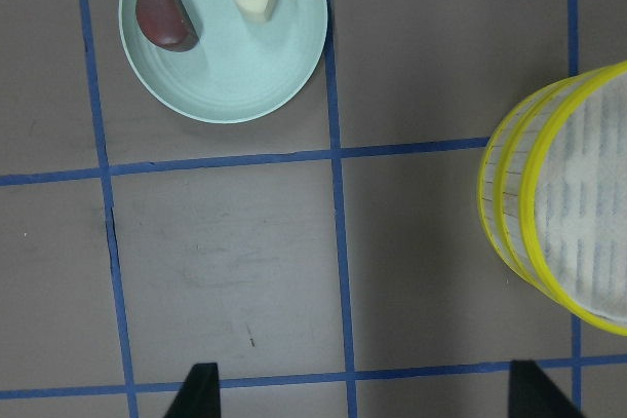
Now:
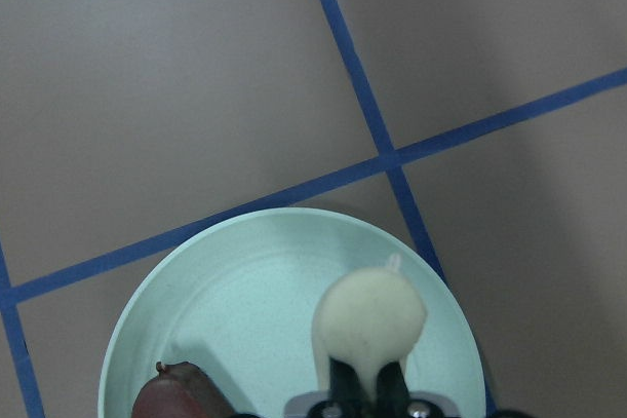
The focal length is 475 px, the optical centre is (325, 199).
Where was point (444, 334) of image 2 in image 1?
[315, 10]
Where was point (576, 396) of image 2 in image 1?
[379, 70]
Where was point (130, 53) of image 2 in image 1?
out of view
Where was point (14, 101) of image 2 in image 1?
out of view
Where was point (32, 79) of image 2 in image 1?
out of view
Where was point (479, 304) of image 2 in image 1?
[343, 6]
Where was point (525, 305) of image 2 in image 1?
[369, 13]
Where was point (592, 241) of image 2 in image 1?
out of view
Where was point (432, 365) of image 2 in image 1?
[305, 28]
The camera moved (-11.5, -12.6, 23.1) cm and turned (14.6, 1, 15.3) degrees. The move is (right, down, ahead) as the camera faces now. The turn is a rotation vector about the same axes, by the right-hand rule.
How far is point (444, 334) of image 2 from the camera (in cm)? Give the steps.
Same point in image 1: (315, 10)
Lens distortion: small
With the camera's turn undone = (315, 10) rotated by (-14.6, -1, -15.3) degrees = (277, 148)
Disparity in y = 148 - 334 = -186 px
Pixels from centre = 148 - 199 = -51 px
Depth = (focal length * move down - pixels from centre * move ahead) / disparity = (475 * (-12.6) - (-51) * 23.1) / (-186) = (-5985 - (-1178.1)) / (-186) = -4806.9 / (-186) = 25.8 cm
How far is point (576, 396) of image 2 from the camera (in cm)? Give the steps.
Same point in image 1: (379, 70)
Lens distortion: small
With the camera's turn undone = (379, 70) rotated by (-14.6, -1, -15.3) degrees = (350, 185)
Disparity in x = 350 - 576 = -226 px
Pixels from centre = 350 - 325 = 25 px
Depth = (focal length * move right - pixels from centre * move ahead) / disparity = (475 * (-11.5) - 25 * 23.1) / (-226) = (-5462.5 - 577.5) / (-226) = -6040 / (-226) = 26.7 cm
